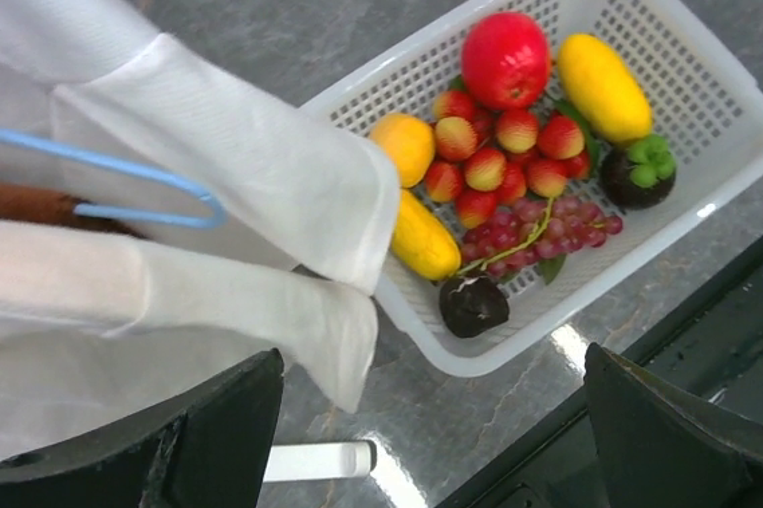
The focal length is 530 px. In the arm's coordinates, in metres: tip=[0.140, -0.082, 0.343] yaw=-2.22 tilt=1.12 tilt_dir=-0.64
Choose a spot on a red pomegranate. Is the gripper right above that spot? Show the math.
Red pomegranate: at (504, 51)
Going straight down, the gripper lands at: (447, 404)
Gap right in the picture ~ 0.053 m
Gap up in the picture ~ 0.280 m
Picture right, in the arm's axes = (cos(yaw), sin(yaw)) = (cos(-2.22), sin(-2.22)) = (-0.605, -0.797)
Picture up, in the arm's axes = (-sin(yaw), cos(yaw)) = (0.797, -0.605)
Move = gap right * picture right + gap up * picture up = 0.053 * (-0.605, -0.797) + 0.280 * (0.797, -0.605) = (0.191, -0.212) m
Target = tip + move = (0.140, -0.082) + (0.191, -0.212) = (0.331, -0.294) m
Length of the move = sqrt(0.191**2 + (-0.212)**2) = 0.285 m
Lined up (within 0.02 m)? 0.285 >= 0.02, so no
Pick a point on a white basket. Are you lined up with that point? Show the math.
White basket: at (726, 132)
Going straight down, the gripper lands at: (447, 404)
Gap right in the picture ~ 0.247 m
Gap up in the picture ~ 0.227 m
Picture right, in the arm's axes = (cos(yaw), sin(yaw)) = (cos(-2.22), sin(-2.22)) = (-0.605, -0.797)
Picture up, in the arm's axes = (-sin(yaw), cos(yaw)) = (0.797, -0.605)
Move = gap right * picture right + gap up * picture up = 0.247 * (-0.605, -0.797) + 0.227 * (0.797, -0.605) = (0.031, -0.334) m
Target = tip + move = (0.140, -0.082) + (0.031, -0.334) = (0.171, -0.416) m
Length of the move = sqrt(0.031**2 + (-0.334)**2) = 0.335 m
Lined up (within 0.02 m)? 0.335 >= 0.02, so no
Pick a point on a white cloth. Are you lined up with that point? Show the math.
White cloth: at (94, 78)
Going straight down, the gripper lands at: (447, 404)
Gap right in the picture ~ -0.089 m
Gap up in the picture ~ 0.073 m
Picture right, in the arm's axes = (cos(yaw), sin(yaw)) = (cos(-2.22), sin(-2.22)) = (-0.605, -0.797)
Picture up, in the arm's axes = (-sin(yaw), cos(yaw)) = (0.797, -0.605)
Move = gap right * picture right + gap up * picture up = -0.089 * (-0.605, -0.797) + 0.073 * (0.797, -0.605) = (0.112, 0.027) m
Target = tip + move = (0.140, -0.082) + (0.112, 0.027) = (0.252, -0.055) m
Length of the move = sqrt(0.112**2 + 0.027**2) = 0.115 m
Lined up (within 0.02 m)? 0.115 >= 0.02, so no
